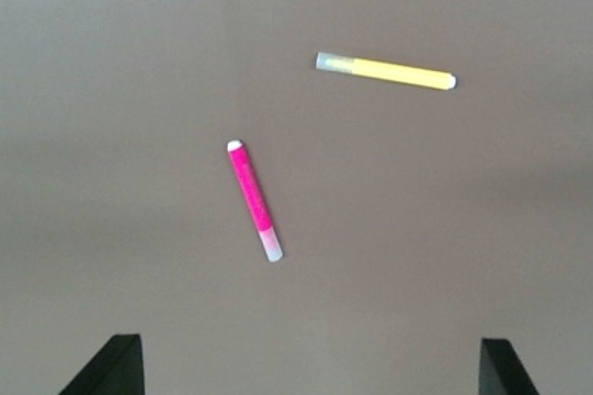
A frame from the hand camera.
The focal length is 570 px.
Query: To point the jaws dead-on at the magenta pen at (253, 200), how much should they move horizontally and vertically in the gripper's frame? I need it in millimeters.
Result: left: 89 millimeters, down: 46 millimeters
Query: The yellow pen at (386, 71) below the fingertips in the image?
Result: no
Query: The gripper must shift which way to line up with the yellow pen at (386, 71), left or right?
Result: right
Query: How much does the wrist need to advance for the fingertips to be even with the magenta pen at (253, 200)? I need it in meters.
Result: 0.416 meters
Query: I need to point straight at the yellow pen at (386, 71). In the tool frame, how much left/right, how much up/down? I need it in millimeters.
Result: right: 44 millimeters, up: 84 millimeters
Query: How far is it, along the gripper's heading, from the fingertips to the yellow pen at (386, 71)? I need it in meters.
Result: 0.388 meters
